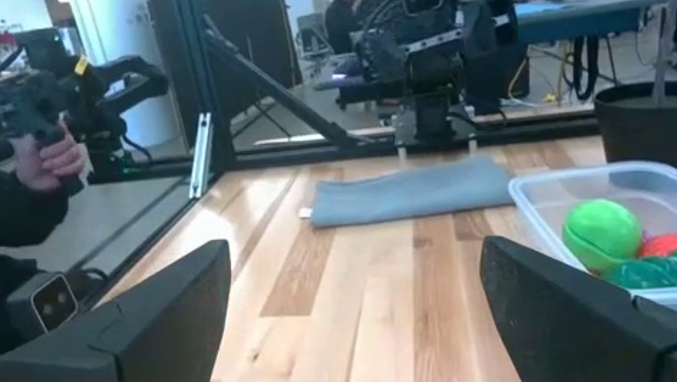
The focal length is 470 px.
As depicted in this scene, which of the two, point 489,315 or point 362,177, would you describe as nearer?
point 489,315

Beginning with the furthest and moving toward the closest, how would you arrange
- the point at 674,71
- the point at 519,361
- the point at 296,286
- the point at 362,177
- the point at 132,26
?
the point at 674,71
the point at 132,26
the point at 362,177
the point at 296,286
the point at 519,361

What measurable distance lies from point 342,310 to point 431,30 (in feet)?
1.116

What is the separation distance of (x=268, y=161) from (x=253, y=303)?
15.72 inches

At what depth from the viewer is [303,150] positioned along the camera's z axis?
2.605 ft

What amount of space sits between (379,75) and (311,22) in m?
4.418

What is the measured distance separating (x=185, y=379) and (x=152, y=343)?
1.6 centimetres

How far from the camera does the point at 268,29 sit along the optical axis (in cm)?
465.0

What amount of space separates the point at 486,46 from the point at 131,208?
55.5 cm

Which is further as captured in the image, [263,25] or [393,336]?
[263,25]

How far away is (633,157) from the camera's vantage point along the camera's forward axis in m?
0.511

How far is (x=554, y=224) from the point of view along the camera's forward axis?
0.389 metres

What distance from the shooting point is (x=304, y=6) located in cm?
465.3

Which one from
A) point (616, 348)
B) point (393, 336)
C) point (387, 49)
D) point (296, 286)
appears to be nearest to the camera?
point (616, 348)

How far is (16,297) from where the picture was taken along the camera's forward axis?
0.390m

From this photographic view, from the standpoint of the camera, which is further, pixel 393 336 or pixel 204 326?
pixel 393 336

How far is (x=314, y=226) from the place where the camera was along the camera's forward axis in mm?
557

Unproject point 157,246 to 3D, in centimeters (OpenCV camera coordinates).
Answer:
(-22.6, 6.9, 57.1)

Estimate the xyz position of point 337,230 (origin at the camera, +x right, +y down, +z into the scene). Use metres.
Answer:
(-0.002, 0.045, 0.543)

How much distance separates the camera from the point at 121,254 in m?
0.563

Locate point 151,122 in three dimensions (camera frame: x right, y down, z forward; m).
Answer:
(-1.755, -0.639, 4.253)

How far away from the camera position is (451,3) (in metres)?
0.542

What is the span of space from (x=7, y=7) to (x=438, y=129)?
4.722 meters
